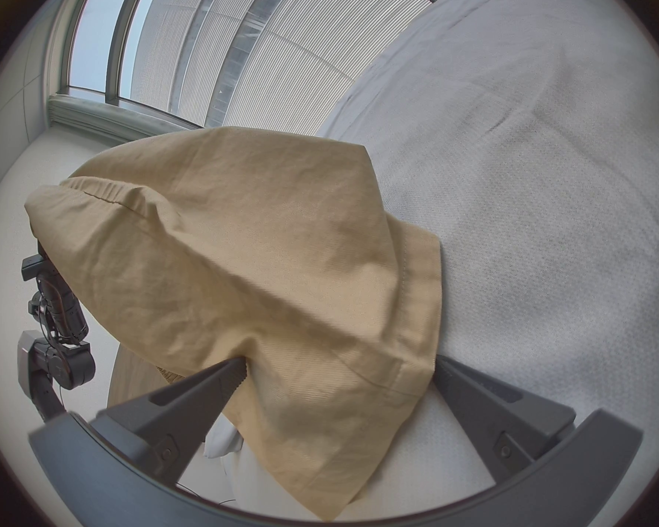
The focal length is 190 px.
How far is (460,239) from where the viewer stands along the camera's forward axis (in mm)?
87

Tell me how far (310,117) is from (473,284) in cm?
122.9

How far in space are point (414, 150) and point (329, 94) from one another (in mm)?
1091

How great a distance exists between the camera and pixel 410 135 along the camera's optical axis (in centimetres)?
15.4

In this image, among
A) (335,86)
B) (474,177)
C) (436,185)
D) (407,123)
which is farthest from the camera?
(335,86)

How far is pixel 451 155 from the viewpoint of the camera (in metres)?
0.105

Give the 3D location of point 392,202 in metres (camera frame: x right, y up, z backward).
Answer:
(0.051, 0.050, -0.148)

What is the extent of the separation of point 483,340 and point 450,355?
0.016 m

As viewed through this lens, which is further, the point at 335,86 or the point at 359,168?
the point at 335,86

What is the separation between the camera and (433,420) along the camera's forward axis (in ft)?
0.212

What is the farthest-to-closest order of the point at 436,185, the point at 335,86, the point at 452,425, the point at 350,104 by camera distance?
the point at 335,86 > the point at 350,104 > the point at 436,185 > the point at 452,425

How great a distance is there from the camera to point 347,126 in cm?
37.0

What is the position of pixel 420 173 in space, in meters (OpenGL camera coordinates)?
(0.069, 0.068, -0.128)

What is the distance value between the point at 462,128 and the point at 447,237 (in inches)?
3.45

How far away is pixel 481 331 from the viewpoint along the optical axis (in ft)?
0.212

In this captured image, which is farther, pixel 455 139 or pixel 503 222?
pixel 455 139

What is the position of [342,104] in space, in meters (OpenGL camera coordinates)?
(0.046, 0.609, -0.604)

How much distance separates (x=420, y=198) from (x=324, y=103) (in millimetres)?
1135

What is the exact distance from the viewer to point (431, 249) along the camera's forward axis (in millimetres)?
92

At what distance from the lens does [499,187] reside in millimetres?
72

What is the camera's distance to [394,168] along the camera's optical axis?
0.525ft

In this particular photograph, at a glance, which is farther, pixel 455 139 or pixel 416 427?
pixel 455 139
